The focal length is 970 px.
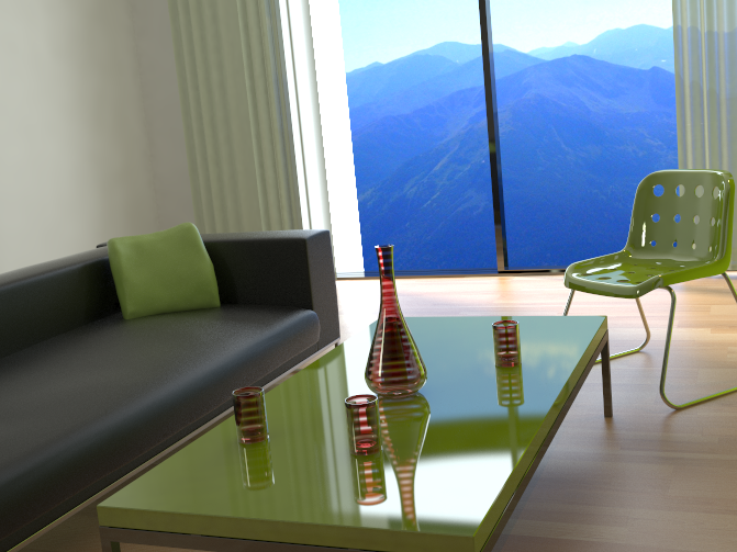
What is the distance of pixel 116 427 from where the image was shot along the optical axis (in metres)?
2.63

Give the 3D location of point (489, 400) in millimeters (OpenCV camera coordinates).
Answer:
(306, 314, 2467)

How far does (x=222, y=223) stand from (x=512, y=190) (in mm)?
6216

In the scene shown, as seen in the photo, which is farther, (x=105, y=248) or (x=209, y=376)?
(x=105, y=248)

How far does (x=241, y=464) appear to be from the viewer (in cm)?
217

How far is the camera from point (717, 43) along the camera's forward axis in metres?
5.21

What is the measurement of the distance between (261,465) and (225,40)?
454 cm

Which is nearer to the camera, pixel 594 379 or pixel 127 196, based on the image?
pixel 594 379

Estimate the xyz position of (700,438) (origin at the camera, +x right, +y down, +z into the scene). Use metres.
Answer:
(1.03, 0.50, 3.02)

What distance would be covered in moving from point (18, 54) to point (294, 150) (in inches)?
68.2

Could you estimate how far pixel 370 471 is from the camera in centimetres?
206

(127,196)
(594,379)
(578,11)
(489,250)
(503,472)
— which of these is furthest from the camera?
(489,250)

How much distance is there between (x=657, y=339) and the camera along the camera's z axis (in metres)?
4.20

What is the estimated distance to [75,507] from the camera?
2.53 metres

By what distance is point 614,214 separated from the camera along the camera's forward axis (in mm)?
11780

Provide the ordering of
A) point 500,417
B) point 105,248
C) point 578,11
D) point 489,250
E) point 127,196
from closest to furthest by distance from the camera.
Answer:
point 500,417 < point 105,248 < point 127,196 < point 578,11 < point 489,250

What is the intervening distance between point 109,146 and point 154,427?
3937mm

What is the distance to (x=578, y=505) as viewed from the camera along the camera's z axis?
2620 mm

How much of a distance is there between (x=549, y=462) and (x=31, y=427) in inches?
58.7

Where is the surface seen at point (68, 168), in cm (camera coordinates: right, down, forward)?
(-184, -66, 595)

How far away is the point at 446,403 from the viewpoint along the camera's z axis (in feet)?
8.11

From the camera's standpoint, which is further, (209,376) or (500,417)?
(209,376)

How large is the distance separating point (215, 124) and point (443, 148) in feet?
19.7
